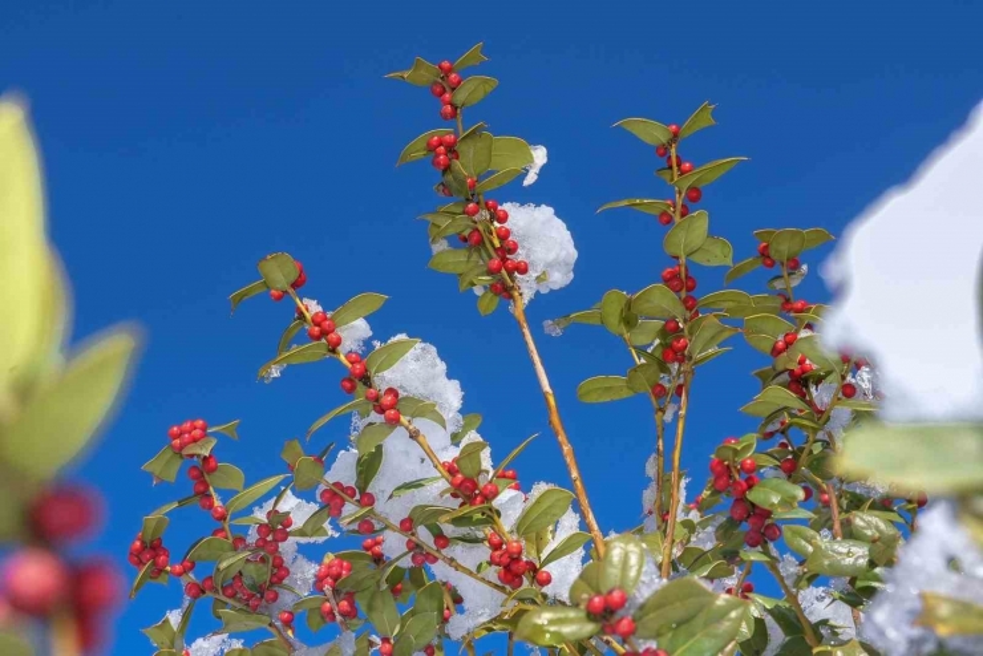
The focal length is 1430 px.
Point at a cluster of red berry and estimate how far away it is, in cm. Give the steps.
Location: (514, 563)
Endpoints: (486, 539), (545, 586)
Size in pixels = √((545 − 486)² + (586 − 539)²) = 75 px
Real size ≈ 5.7 cm
Depth = focal length × real size / size in pixels = 1430 × 5.7 / 75 = 108.7 cm
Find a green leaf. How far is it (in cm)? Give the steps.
Location: (555, 626)
Endpoints: (516, 628), (599, 624)
Size in pixels = √((599 − 516)² + (628 − 624)²) = 83 px
Real size ≈ 4.7 cm
Depth = focal length × real size / size in pixels = 1430 × 4.7 / 83 = 81.0 cm
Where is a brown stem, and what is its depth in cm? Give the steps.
Location: (557, 426)
Endpoints: (514, 288), (602, 557)
Size in pixels = √((602 − 514)² + (557 − 288)²) = 283 px
Real size ≈ 22.9 cm
Depth = focal length × real size / size in pixels = 1430 × 22.9 / 283 = 115.7 cm
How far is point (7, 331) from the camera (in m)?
0.525
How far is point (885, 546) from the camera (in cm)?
99.0
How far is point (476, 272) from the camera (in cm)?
128.0
